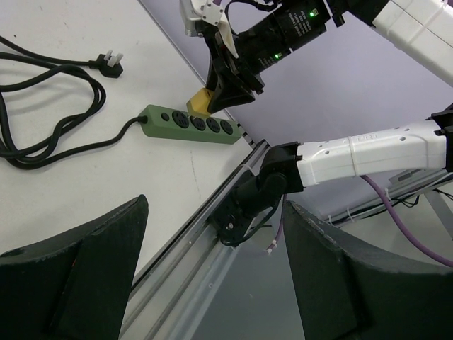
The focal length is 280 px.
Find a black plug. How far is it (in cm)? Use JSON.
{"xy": [107, 64], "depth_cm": 44.8}
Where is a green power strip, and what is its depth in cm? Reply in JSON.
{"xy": [167, 123], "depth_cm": 46.4}
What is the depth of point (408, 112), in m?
0.615
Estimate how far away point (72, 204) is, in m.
0.313
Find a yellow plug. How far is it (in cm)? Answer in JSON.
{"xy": [197, 105], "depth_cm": 44.2}
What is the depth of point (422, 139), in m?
0.352
